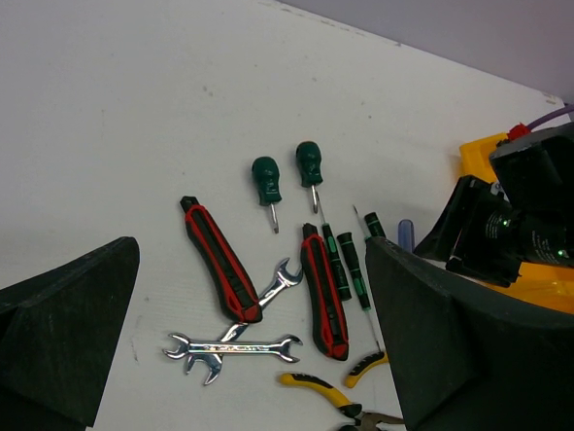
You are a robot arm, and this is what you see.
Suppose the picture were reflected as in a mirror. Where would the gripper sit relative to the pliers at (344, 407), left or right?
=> right
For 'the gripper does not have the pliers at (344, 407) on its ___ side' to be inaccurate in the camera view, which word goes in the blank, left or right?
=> right
